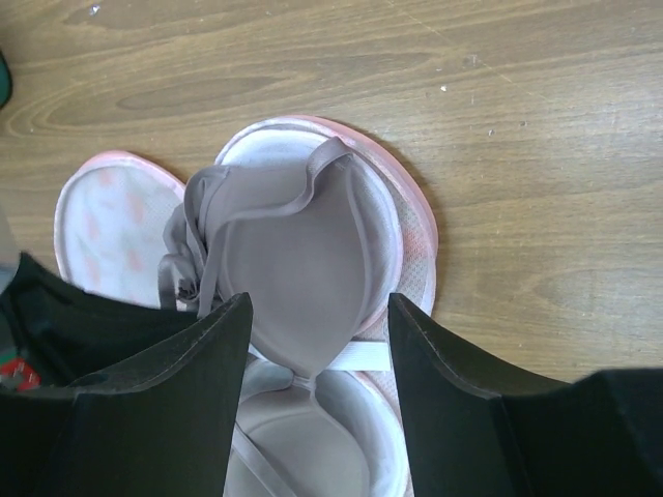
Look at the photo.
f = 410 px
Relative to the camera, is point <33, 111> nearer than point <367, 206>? no
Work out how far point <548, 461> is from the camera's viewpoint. approximately 4.5 cm
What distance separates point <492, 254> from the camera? approximately 24.6 cm
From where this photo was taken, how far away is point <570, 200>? approximately 22.4 cm
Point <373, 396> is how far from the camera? approximately 28.2 cm
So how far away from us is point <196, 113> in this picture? approximately 31.0 cm
